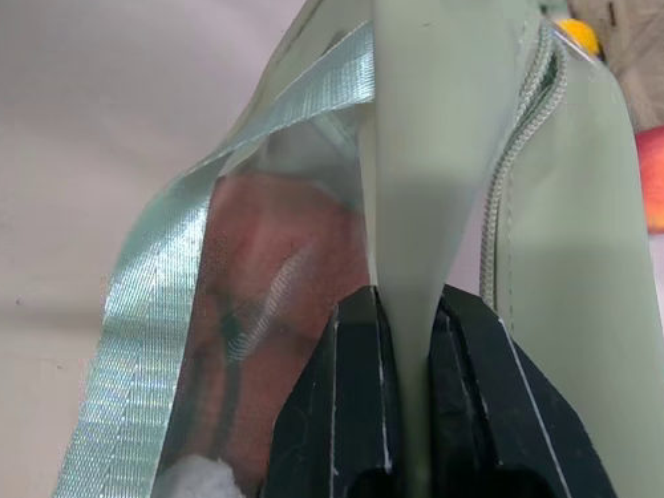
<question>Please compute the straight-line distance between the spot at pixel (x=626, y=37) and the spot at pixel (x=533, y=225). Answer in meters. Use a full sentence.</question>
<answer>The 3D distance between the spot at pixel (x=626, y=37) and the spot at pixel (x=533, y=225) comes to 0.439 m.</answer>
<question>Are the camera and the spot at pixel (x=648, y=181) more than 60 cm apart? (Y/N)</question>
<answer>N</answer>
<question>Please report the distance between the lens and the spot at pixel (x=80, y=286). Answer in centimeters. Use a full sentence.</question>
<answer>Looking through the camera, the spot at pixel (x=80, y=286) is about 19.3 cm away.</answer>
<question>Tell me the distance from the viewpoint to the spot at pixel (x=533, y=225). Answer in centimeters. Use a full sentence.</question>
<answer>From the viewpoint of this photo, the spot at pixel (x=533, y=225) is 11.6 cm away.</answer>
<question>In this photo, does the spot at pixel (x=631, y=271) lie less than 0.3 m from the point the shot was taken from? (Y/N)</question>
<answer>Y</answer>
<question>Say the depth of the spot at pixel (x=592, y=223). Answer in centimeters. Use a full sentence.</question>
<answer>The spot at pixel (x=592, y=223) lies at roughly 12.1 cm from the camera.</answer>
